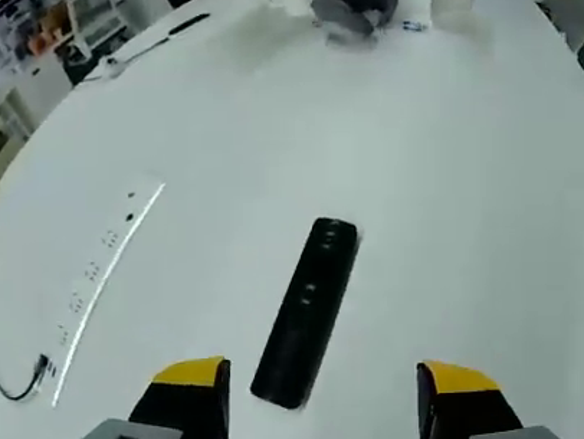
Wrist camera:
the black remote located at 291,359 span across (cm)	4.0
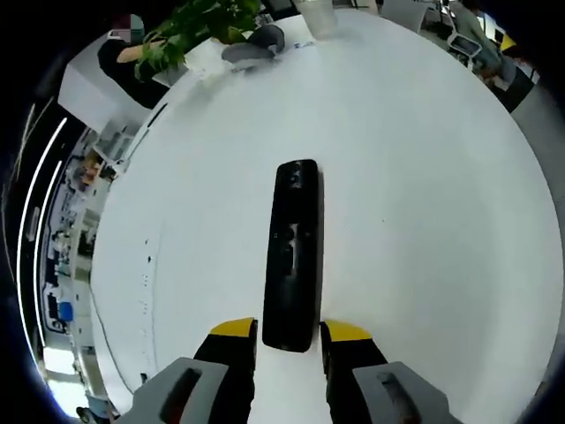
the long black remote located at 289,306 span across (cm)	3.6
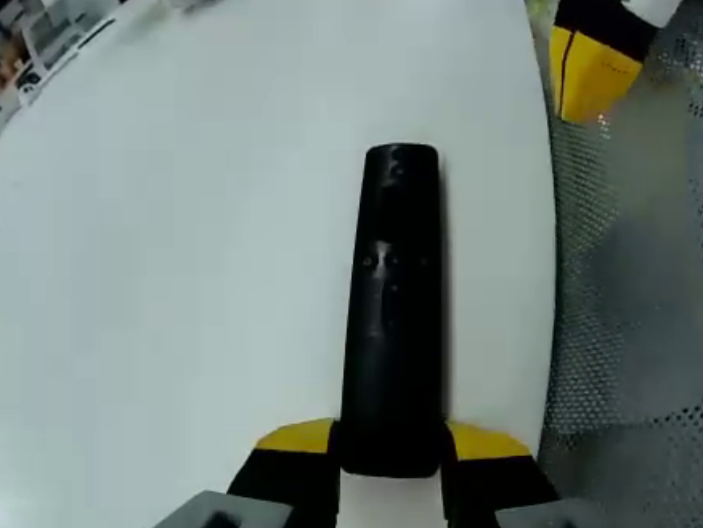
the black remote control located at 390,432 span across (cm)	3.4
